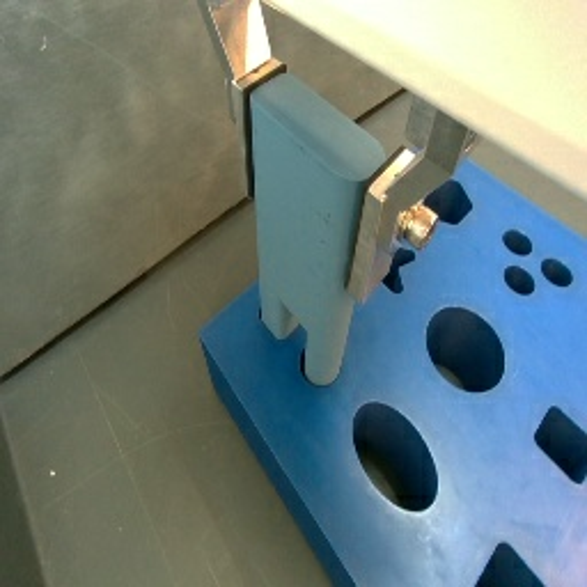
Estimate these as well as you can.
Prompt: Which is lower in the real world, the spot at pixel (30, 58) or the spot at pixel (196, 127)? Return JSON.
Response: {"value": "spot at pixel (196, 127)"}

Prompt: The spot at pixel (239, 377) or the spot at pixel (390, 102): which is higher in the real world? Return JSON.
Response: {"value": "spot at pixel (239, 377)"}

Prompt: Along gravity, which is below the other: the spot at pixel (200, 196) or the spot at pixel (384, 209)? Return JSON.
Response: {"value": "spot at pixel (200, 196)"}

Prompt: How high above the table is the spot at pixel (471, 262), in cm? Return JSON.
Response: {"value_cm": 5.1}

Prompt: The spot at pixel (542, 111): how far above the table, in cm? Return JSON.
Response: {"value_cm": 18.9}

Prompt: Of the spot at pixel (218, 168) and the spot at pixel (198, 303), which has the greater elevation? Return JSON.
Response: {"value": "spot at pixel (218, 168)"}

